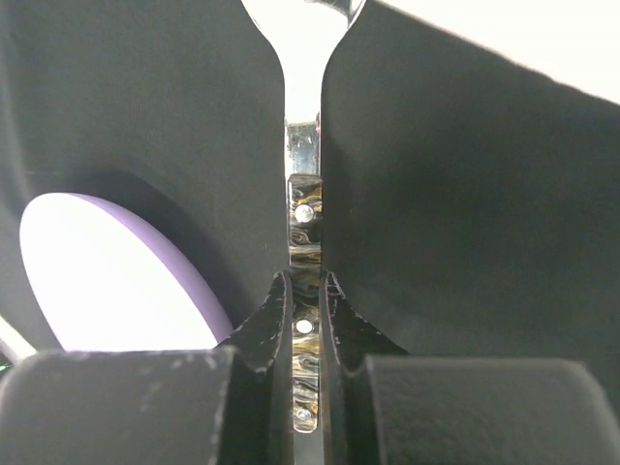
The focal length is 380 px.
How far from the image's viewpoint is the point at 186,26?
0.14m

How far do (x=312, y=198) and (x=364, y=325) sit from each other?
5.0 cm

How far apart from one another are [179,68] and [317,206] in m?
0.09

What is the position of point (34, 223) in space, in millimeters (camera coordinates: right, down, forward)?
(-179, -9, 242)

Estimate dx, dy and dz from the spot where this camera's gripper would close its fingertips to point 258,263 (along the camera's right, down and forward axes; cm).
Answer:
(-2.3, -0.6, 2.5)

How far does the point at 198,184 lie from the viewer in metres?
0.18

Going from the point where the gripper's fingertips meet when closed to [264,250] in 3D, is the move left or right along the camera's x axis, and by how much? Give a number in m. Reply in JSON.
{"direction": "left", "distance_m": 0.019}

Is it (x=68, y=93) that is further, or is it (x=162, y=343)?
(x=162, y=343)

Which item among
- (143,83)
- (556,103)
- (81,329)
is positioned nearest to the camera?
(556,103)

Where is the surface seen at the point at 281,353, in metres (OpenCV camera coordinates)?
(-0.006, 0.023, 0.074)

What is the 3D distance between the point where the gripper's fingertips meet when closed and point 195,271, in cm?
7.0

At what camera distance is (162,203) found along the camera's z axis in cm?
19.7

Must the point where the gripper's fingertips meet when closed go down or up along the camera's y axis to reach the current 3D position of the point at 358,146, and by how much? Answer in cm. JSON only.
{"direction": "up", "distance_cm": 4.8}

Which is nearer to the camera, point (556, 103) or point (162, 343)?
point (556, 103)

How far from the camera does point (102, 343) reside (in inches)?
11.89

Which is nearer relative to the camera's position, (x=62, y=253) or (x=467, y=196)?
(x=467, y=196)

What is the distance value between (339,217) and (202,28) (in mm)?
87

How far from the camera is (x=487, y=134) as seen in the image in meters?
0.10

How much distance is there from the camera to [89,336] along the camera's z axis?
0.30 metres

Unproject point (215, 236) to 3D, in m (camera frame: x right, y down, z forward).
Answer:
(-0.047, 0.000, 0.184)

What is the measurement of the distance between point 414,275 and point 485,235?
0.094 ft

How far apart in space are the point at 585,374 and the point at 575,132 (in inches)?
3.21

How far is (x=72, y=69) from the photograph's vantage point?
193mm

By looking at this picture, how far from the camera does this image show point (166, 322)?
0.24 metres

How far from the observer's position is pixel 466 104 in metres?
0.10

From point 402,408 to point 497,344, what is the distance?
11.2 cm

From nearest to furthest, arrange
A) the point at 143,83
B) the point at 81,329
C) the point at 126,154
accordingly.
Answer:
the point at 143,83, the point at 126,154, the point at 81,329
